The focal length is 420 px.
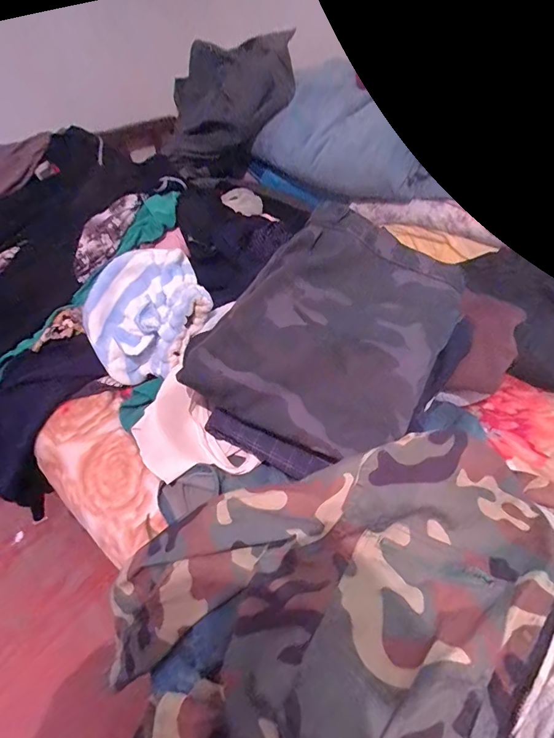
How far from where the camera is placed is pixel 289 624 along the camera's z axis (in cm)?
37.5

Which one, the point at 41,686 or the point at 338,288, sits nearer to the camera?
the point at 338,288

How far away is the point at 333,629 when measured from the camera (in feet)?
1.193

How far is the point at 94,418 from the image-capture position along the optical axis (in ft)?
2.156

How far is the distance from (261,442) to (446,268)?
0.363 metres

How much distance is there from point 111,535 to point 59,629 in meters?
0.699

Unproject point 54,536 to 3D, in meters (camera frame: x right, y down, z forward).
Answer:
(-0.653, 0.492, 1.225)

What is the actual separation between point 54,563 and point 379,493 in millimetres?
1120

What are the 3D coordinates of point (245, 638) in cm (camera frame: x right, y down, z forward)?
(-2.8, 24.7, 38.2)

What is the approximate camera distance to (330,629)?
0.364m

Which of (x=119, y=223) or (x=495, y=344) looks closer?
(x=495, y=344)

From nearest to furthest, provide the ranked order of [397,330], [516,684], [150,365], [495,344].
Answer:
[516,684], [397,330], [495,344], [150,365]

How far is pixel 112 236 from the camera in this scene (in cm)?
75.0

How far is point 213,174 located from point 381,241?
0.708 m

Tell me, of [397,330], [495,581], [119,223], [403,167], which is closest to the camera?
[495,581]

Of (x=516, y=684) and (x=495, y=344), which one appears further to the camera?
(x=495, y=344)

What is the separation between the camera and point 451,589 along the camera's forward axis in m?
0.400

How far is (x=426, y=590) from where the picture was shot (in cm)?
40.1

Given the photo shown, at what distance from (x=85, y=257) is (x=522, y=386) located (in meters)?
0.803

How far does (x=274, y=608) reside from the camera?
0.385 m

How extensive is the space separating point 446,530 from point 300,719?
22.3cm

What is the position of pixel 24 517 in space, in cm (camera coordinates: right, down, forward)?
(-76.3, 44.9, 125.7)

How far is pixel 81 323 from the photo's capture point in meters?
0.707
